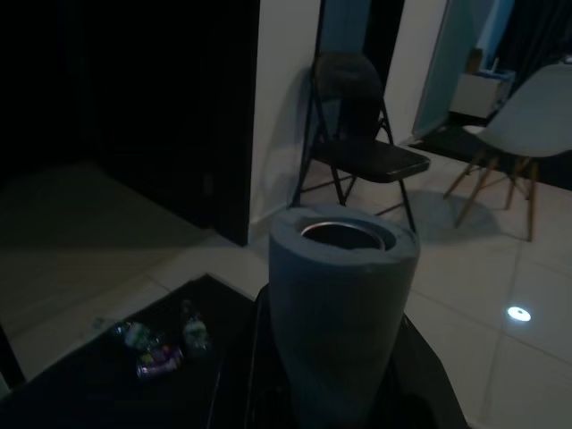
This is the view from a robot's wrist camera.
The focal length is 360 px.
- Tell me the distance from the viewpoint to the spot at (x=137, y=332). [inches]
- 41.7 in
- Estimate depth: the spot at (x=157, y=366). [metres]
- 0.984 m
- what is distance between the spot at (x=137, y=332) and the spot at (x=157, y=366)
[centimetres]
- 13.3 cm
